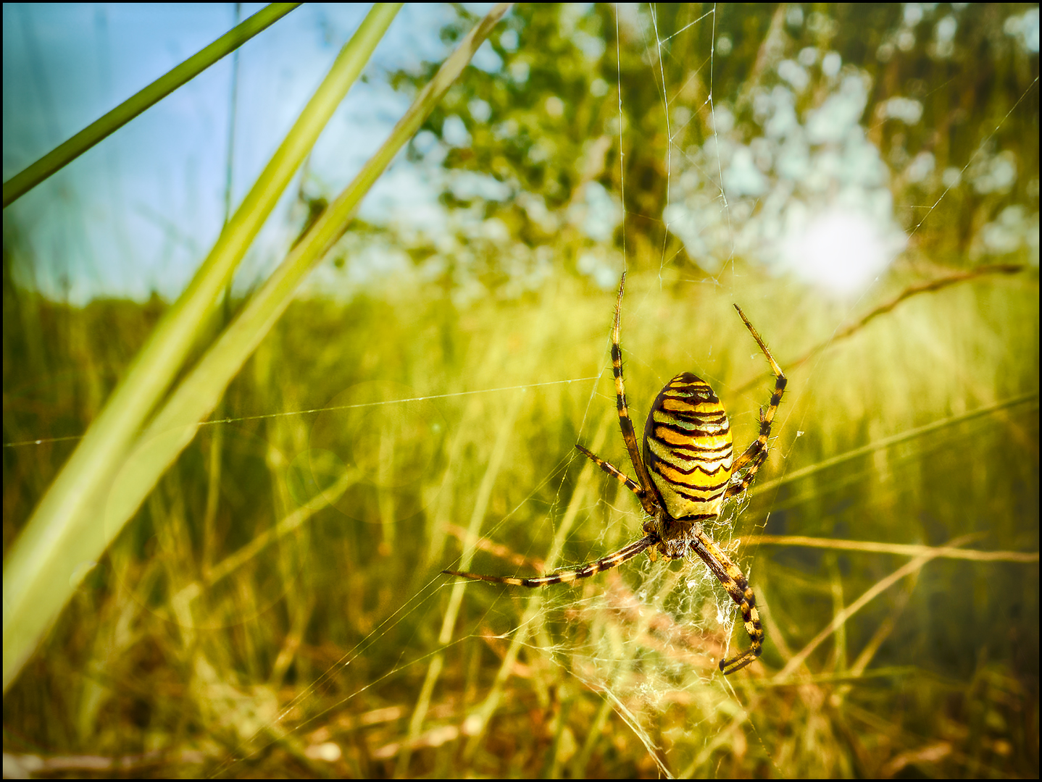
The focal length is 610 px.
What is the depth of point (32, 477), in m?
0.066
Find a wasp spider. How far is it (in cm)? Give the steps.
Location: (682, 480)
Edges: (722, 670), (735, 305)
Span in pixels = √((735 - 722)² + (670 - 305)²) = 365 px
Real span ≈ 3.3 cm
Depth = focal length · real span / span in pixels = 610 · 3.3 / 365 = 5.5 cm
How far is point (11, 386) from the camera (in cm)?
6.8
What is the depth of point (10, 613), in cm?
1.8
